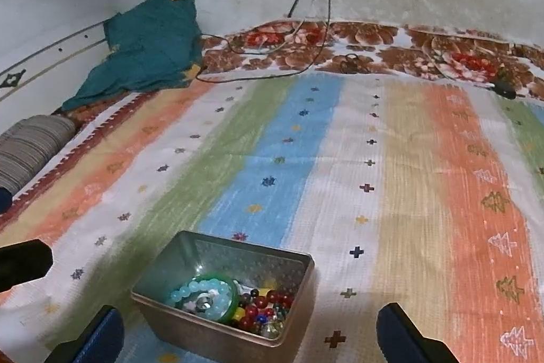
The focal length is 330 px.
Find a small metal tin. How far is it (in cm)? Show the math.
Pixel: (190, 255)
Edges: (203, 356), (241, 242)
Size in pixels = sqrt((241 - 203)^2 + (356 - 242)^2) = 120 px
Physical size ≈ 11.4 cm
Distance from the camera = focal length * physical size / size in pixels = 330 * 11.4 / 120 = 31.4 cm
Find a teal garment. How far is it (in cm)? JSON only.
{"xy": [154, 40], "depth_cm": 95.9}
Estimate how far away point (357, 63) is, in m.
0.802
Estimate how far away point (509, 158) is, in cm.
43.0
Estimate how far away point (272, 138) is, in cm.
57.0
